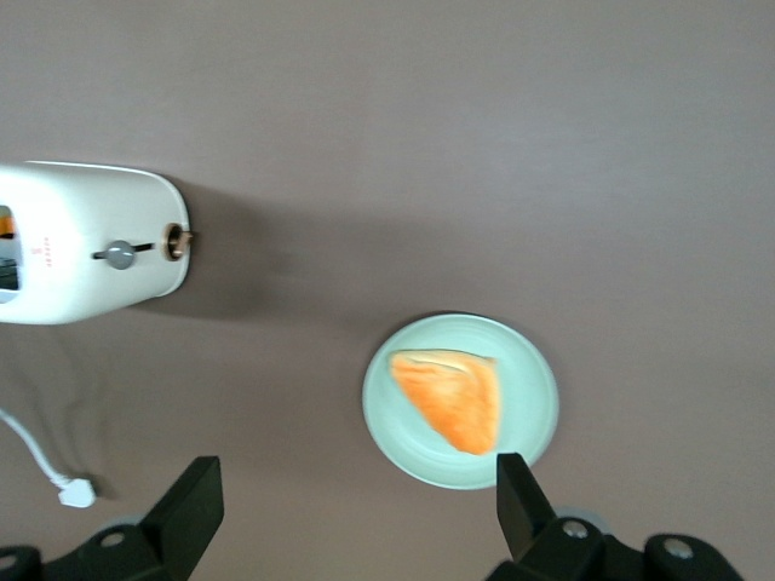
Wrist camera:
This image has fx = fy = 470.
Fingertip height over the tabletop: 14 inches
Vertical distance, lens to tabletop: 19 inches
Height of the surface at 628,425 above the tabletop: 0 inches
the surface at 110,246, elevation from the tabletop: 5 inches
